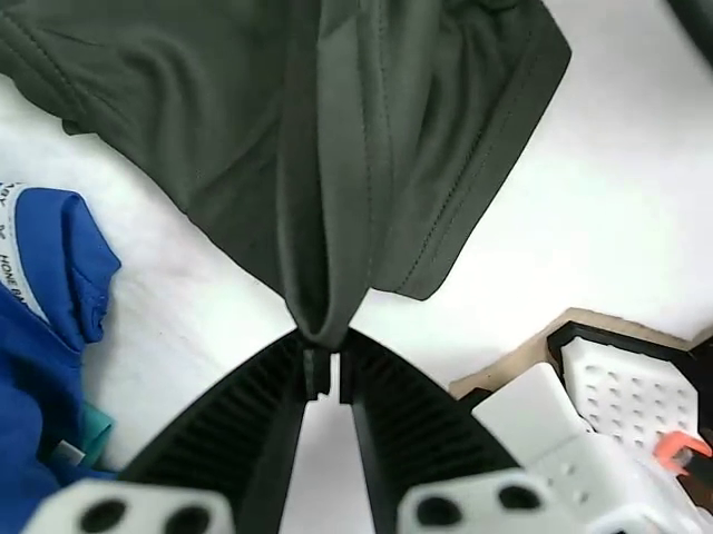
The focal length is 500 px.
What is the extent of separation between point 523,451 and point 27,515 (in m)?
0.198

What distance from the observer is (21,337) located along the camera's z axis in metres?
0.212

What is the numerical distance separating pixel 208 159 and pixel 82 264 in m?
0.070

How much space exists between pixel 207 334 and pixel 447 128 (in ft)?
0.461

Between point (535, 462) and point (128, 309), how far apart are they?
18.2 cm

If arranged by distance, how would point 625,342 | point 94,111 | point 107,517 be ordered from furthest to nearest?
1. point 625,342
2. point 94,111
3. point 107,517

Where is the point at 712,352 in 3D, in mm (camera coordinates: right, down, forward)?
(159, 39, 225)

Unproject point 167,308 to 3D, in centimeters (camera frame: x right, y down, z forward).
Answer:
(-8.6, 2.0, 23.0)

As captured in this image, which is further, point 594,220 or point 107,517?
point 594,220

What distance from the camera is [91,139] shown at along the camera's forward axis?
20.0 centimetres

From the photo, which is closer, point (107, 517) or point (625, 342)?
point (107, 517)

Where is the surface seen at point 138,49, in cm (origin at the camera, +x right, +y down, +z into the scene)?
(-8.0, -7.9, 18.5)

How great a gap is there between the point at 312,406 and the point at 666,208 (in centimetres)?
18.0

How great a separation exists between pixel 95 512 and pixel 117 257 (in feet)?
0.556

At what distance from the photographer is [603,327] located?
22.5 centimetres

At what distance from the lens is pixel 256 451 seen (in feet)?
0.293

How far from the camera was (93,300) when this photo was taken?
0.215 m

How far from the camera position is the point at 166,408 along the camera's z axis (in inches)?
10.00

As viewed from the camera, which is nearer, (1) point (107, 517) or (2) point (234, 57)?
(1) point (107, 517)

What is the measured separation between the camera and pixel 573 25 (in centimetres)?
17.9

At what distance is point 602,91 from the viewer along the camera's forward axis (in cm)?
18.7

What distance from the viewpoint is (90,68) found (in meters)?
0.182

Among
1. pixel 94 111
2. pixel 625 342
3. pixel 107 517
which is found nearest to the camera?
pixel 107 517
